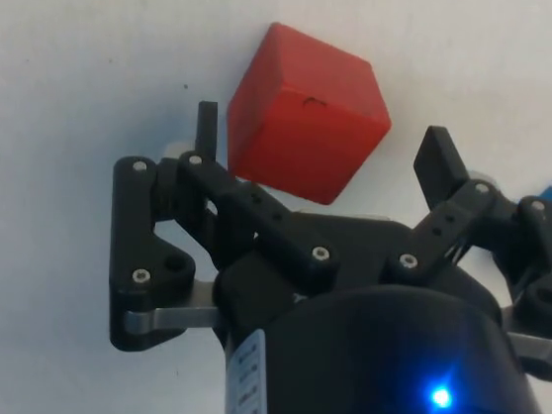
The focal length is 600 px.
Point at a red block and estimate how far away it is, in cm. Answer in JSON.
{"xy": [307, 113], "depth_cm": 23.0}
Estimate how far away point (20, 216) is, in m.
0.33
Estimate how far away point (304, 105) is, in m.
0.23
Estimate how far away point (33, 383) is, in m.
0.45
